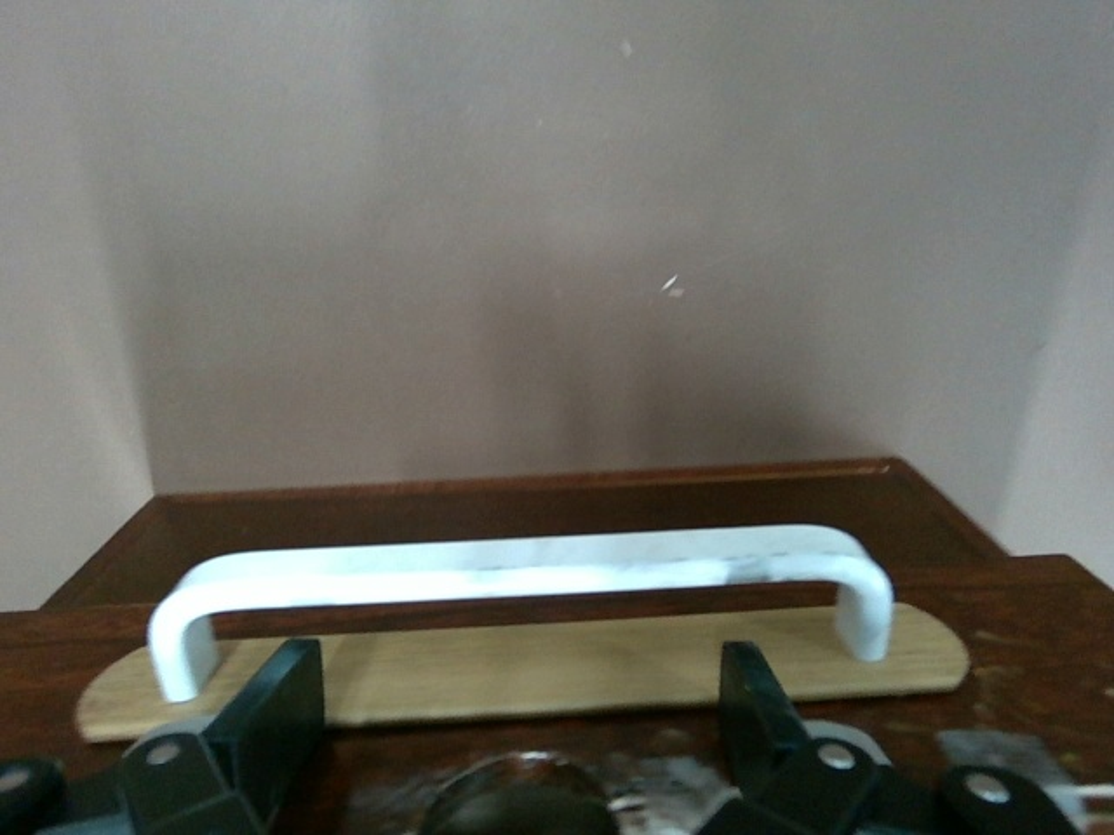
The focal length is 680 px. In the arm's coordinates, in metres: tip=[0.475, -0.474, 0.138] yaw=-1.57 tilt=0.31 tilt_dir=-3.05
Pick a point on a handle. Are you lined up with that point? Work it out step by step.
Handle: at (524, 576)
Spot straight below the gripper: (520, 679)
Gap right in the image ~ 0.003 m
Gap up in the image ~ 0.037 m
Image right, in the arm's axes = (cos(yaw), sin(yaw)) = (cos(-1.57), sin(-1.57)) = (0.001, -1.000)
Image up, in the arm's axes = (-sin(yaw), cos(yaw)) = (1.000, 0.001)
Move = gap right * image right + gap up * image up = 0.003 * (0.001, -1.000) + 0.037 * (1.000, 0.001) = (0.037, -0.003) m
New position = tip + move = (0.475, -0.474) + (0.037, -0.003) = (0.512, -0.477) m
Length of the move = sqrt(0.037**2 + (-0.003)**2) = 0.037 m
Lined up (within 0.02 m)? 0.037 >= 0.02, so no
